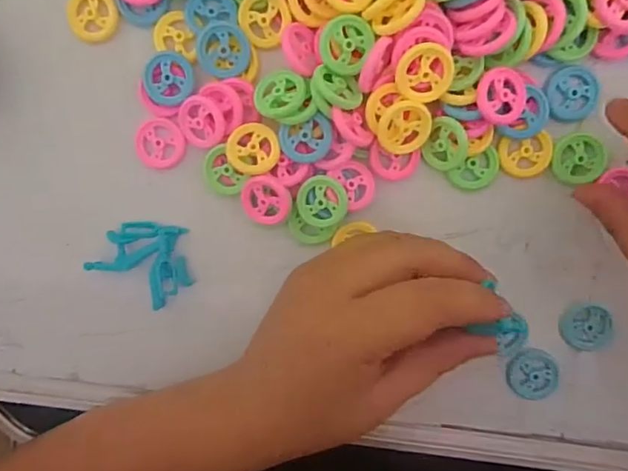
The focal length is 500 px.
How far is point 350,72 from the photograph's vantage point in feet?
0.893

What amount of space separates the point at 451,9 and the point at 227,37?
0.397 ft

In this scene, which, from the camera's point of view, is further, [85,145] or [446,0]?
[85,145]

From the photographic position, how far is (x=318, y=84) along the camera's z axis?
0.269m

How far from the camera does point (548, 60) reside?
0.284m

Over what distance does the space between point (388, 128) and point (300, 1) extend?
0.084 metres

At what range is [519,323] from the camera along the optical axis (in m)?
0.303

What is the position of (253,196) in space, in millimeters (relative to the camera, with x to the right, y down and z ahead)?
(-35, -22, 286)

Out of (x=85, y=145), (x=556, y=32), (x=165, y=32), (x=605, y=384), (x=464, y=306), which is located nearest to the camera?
(x=464, y=306)

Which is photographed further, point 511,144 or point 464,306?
point 511,144

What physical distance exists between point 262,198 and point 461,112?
0.393 ft

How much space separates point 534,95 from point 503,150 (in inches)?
1.30

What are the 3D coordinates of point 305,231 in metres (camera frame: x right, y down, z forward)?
(-0.005, -0.002, 0.299)

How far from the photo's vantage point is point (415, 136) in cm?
28.1

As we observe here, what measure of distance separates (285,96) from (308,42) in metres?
0.036

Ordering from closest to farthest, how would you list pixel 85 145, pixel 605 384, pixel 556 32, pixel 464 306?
pixel 464 306 → pixel 556 32 → pixel 85 145 → pixel 605 384

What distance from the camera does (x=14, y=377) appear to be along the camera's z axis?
31.4 cm

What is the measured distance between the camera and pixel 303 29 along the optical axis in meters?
0.279

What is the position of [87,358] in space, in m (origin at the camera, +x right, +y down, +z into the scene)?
(-0.152, 0.082, 0.328)

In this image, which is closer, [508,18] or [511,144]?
[508,18]

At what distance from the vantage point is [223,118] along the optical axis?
0.284m

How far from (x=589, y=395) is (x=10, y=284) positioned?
47.6 centimetres

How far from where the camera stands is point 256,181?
0.916ft
